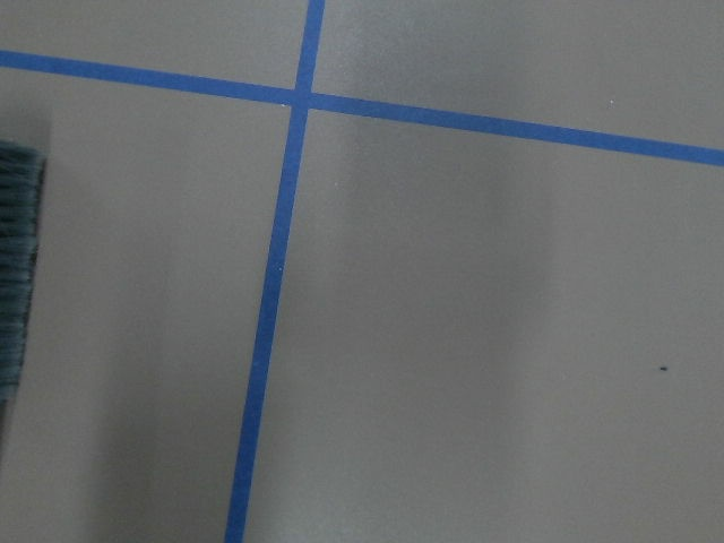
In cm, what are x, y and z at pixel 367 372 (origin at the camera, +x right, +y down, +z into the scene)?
(0.2, 5.9, 29.9)

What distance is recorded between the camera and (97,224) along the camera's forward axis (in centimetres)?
30.2

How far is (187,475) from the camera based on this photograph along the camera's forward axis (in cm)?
29.0

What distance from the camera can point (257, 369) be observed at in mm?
297

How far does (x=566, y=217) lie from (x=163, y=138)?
0.798 ft

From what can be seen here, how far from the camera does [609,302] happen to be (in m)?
0.308

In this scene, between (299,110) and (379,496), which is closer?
(379,496)

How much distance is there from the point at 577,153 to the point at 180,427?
0.924 feet

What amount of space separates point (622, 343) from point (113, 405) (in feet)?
0.963

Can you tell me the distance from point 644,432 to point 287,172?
25.6 centimetres

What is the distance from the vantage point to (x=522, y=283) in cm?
30.7

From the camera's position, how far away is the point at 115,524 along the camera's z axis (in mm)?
286

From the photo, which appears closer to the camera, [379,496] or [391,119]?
[379,496]

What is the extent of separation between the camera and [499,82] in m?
0.319

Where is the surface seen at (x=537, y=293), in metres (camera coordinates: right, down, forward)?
(0.102, 0.014, 0.307)

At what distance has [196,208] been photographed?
1.000 feet

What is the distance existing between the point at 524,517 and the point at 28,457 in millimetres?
278

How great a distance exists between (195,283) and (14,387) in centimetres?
11.4

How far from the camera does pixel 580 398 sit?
0.990ft

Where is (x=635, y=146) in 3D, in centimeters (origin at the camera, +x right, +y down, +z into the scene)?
(16.5, -7.5, 31.8)
